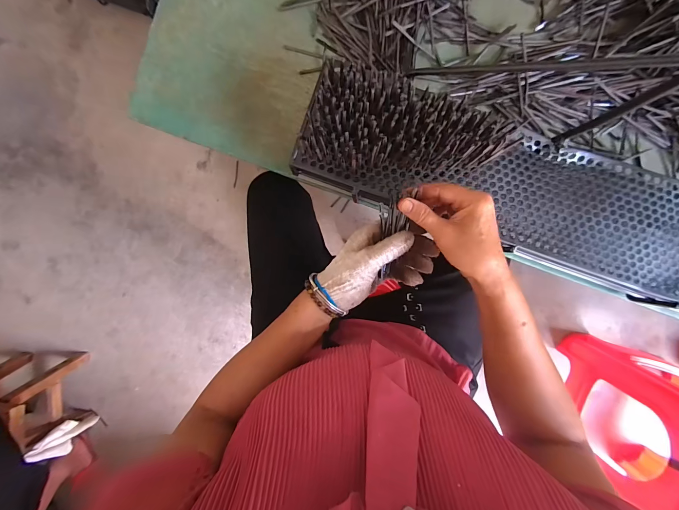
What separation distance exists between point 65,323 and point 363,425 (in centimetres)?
144.4

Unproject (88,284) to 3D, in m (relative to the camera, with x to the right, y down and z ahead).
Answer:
(-0.996, 0.119, 1.175)

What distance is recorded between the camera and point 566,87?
1.403ft

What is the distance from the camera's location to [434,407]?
0.895 feet

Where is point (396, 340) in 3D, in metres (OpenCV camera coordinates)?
(0.084, 0.125, 0.436)

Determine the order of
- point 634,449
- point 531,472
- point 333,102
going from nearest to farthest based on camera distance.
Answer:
1. point 531,472
2. point 333,102
3. point 634,449

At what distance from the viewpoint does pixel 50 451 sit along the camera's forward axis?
1.006 metres

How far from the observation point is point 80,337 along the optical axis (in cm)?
123.4

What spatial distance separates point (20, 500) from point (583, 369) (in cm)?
187.1

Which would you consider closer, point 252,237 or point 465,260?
point 465,260

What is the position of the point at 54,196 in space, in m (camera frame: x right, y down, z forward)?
(-1.119, -0.228, 1.162)

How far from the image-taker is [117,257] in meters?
1.179

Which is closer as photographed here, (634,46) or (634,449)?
(634,46)

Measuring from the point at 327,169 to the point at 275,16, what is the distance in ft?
0.919

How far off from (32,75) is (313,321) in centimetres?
143.0

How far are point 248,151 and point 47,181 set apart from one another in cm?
119.5

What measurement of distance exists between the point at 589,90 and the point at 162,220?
126.1cm

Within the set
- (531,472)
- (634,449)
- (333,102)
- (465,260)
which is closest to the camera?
(531,472)

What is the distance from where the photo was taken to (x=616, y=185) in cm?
37.4

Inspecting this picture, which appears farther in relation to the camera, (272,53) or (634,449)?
(634,449)

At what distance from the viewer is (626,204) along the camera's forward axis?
37.3 centimetres

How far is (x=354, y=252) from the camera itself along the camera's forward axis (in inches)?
13.11

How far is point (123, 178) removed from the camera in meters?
1.090
